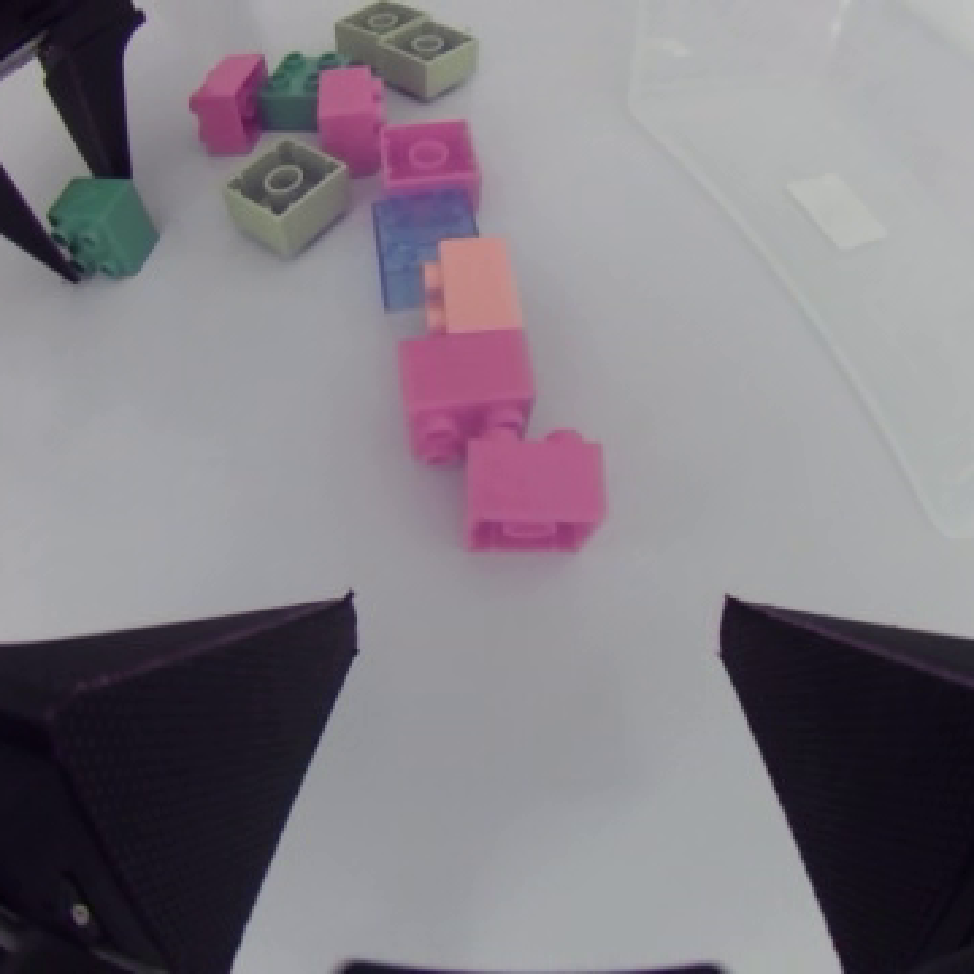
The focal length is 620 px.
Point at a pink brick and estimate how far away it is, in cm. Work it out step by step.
Pixel: (466, 369)
Endpoints: (404, 405), (535, 383)
Size in pixels = √((535 - 404)² + (405 - 383)²) = 133 px
True size ≈ 3.1 cm
Distance from the camera = focal length · true size / size in pixels = 620 · 3.1 / 133 = 14.5 cm
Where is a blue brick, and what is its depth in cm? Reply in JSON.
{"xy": [428, 217], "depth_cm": 17.7}
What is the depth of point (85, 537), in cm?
14.2
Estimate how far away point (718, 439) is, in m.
0.183
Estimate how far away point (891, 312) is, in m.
0.218
